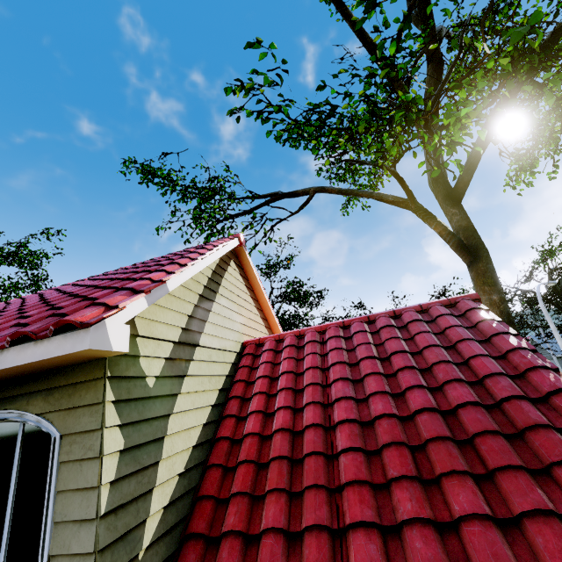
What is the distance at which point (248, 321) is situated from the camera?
7.66 meters

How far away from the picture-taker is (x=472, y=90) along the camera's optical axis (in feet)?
17.5

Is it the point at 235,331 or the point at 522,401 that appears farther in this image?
the point at 235,331

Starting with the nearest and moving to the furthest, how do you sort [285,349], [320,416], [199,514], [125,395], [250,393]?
[125,395], [199,514], [320,416], [250,393], [285,349]

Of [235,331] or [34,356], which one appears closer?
[34,356]

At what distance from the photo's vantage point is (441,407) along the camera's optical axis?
3.96m

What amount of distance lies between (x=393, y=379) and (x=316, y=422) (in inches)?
58.5

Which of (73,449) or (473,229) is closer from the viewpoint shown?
(73,449)

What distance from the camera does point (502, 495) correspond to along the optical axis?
2914mm

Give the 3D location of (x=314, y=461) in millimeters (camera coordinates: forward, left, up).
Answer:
(3754, -452, -2411)

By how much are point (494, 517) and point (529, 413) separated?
1.39 meters

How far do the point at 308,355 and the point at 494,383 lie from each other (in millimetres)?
3039

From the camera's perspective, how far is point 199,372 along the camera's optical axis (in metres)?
4.79

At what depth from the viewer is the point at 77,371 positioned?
10.3 ft

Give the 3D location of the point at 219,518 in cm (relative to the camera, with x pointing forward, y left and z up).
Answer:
(356, 77, -301)

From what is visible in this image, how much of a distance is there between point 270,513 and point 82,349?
2.84 meters

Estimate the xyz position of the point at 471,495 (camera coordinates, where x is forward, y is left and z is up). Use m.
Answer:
(2.93, -1.98, -2.24)

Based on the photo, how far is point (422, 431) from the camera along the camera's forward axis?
3.70 metres

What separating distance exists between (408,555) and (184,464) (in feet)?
9.26

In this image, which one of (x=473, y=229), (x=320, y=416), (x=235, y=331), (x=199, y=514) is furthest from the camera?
(x=473, y=229)

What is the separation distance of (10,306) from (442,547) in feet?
27.4

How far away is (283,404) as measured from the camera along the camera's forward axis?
15.6 feet

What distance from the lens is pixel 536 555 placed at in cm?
248
